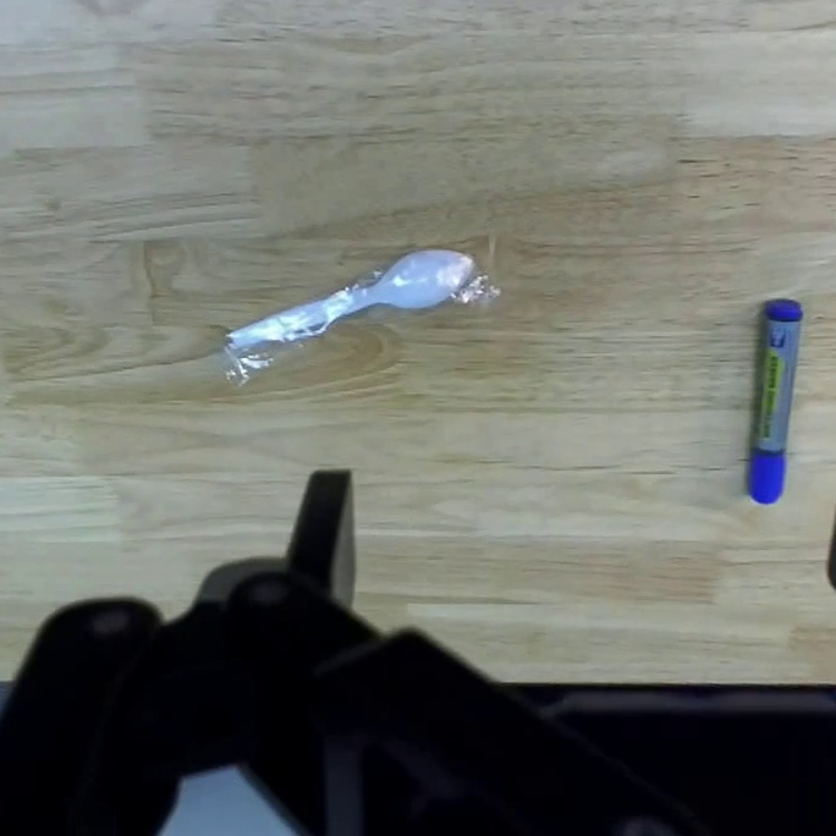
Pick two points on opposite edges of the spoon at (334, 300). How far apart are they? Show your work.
Real size ~ 12.8 cm
Endpoints: (259, 320), (473, 266)
Size in pixels = sqrt((473 - 259)**2 + (320 - 266)**2) = 221 px
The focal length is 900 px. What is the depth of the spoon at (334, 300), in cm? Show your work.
Depth = focal length * real size / size in pixels = 900 * 12.8 / 221 = 52.1 cm
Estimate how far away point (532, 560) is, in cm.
59.2
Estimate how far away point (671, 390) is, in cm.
53.4
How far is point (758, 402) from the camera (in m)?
0.535
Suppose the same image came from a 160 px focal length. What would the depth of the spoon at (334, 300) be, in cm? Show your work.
Depth = focal length * real size / size in pixels = 160 * 12.8 / 221 = 9.3 cm
